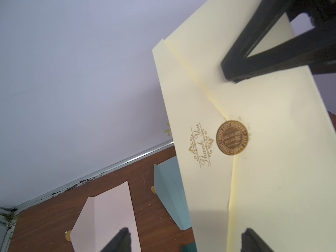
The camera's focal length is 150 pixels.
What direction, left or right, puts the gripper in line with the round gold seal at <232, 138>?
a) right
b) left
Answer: a) right
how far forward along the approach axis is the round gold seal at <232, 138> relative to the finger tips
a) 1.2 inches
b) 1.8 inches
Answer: b) 1.8 inches
